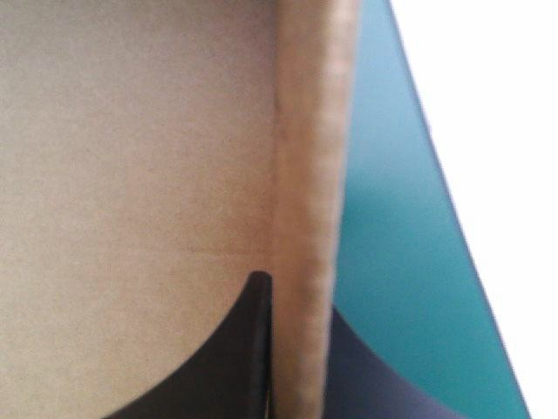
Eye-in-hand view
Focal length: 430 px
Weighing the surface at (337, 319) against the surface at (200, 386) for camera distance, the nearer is the surface at (200, 386).
